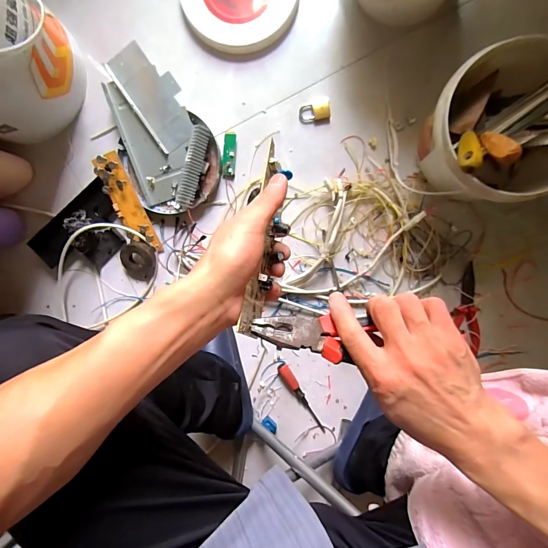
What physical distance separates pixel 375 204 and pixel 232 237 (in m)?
0.457

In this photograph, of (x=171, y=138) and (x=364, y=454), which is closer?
(x=364, y=454)

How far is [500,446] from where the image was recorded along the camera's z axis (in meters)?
0.252

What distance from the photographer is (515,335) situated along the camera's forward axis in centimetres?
67.1

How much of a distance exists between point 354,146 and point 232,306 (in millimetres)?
502

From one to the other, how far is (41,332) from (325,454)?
547 millimetres

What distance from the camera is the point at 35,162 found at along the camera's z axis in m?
0.727

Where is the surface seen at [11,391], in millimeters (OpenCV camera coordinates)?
(-179, 80, 231)

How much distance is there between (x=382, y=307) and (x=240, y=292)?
4.73 inches

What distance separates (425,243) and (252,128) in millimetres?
398

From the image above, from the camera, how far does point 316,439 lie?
0.712 metres

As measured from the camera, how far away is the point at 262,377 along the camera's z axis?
2.317 ft

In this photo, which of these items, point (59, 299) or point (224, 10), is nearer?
point (224, 10)

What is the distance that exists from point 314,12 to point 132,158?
0.442 metres

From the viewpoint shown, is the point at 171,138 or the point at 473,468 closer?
the point at 473,468

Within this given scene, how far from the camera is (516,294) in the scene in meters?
0.660

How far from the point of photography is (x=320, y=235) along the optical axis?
0.662 m

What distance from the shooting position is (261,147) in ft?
2.172

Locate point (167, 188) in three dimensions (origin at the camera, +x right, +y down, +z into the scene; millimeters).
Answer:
(-212, -170, 676)

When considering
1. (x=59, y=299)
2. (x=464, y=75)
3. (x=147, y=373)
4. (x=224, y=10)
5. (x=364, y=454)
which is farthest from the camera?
(x=59, y=299)

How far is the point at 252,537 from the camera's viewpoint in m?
0.347

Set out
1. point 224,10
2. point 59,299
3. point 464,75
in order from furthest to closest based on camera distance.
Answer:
point 59,299
point 224,10
point 464,75

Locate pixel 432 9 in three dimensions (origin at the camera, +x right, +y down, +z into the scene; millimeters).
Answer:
(278, -462, 591)
